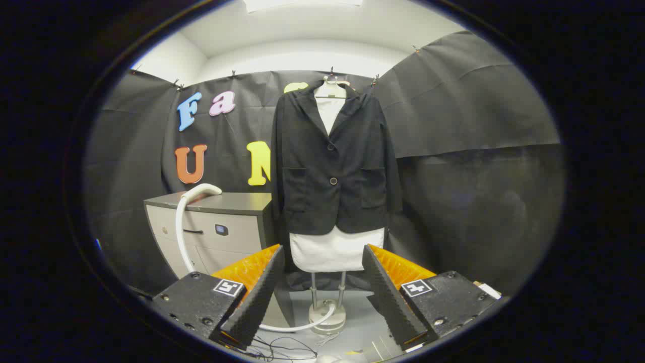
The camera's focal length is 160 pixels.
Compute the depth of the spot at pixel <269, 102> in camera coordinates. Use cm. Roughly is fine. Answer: About 92 cm
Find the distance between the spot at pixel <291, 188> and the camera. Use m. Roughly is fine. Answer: About 0.50 m
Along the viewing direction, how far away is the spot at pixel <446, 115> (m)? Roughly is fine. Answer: About 0.49 m
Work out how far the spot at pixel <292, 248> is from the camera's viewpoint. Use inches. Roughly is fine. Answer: About 20 in
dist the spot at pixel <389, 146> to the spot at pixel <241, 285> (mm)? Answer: About 611 mm
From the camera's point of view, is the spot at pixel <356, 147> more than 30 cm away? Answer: Yes
